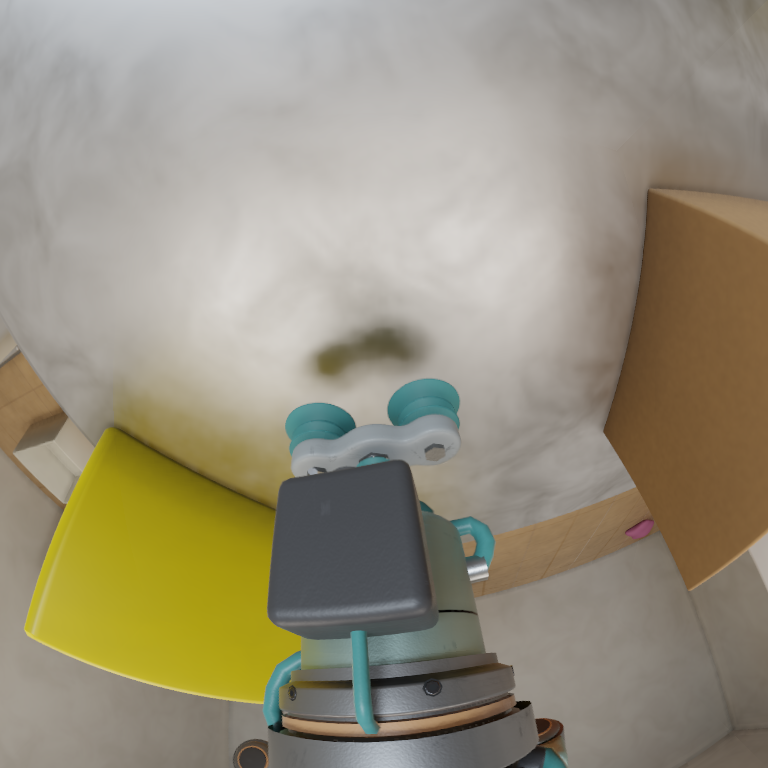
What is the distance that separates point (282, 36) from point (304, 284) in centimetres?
10.7

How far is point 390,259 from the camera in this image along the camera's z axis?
0.14m

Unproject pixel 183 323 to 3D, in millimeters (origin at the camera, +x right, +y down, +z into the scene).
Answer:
(-97, -29, 147)

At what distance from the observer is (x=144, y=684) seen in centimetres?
170.3

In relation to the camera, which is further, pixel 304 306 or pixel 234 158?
pixel 304 306

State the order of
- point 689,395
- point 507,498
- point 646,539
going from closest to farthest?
1. point 689,395
2. point 507,498
3. point 646,539

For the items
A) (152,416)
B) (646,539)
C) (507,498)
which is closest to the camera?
(152,416)

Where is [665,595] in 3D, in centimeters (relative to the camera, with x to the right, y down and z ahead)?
(325.1, 244.2, 249.5)

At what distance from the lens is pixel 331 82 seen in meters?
0.09

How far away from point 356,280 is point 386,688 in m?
0.14

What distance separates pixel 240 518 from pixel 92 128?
248 mm

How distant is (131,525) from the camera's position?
0.15m

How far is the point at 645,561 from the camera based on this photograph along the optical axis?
290.9cm

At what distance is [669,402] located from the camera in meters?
0.14

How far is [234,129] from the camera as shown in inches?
3.82

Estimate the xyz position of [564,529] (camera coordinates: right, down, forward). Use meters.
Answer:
(1.440, 1.161, 2.326)

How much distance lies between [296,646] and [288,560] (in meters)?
0.19

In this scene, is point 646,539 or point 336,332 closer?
point 336,332

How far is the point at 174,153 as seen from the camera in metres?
0.10

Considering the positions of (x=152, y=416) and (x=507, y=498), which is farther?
(x=507, y=498)

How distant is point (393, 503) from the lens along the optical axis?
66mm

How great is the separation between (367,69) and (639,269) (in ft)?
0.54
